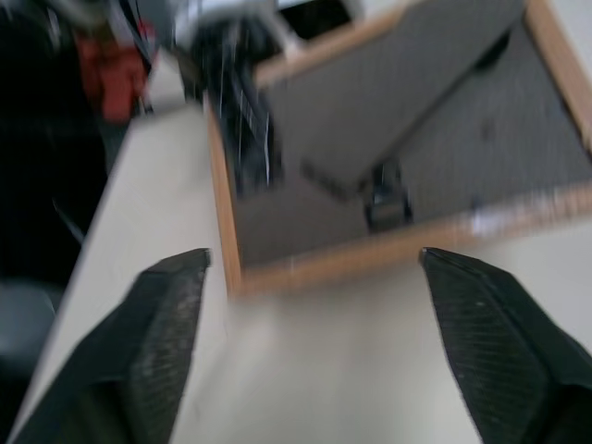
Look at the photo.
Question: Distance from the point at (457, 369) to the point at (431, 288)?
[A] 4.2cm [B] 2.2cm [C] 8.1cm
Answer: B

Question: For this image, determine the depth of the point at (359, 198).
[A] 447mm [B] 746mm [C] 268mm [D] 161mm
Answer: D

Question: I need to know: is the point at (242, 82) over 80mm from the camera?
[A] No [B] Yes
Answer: B

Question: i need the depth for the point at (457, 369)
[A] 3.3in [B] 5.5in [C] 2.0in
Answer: A

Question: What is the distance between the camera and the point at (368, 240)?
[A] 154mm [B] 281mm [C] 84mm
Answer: A

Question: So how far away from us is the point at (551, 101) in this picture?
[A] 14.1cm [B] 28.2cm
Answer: A

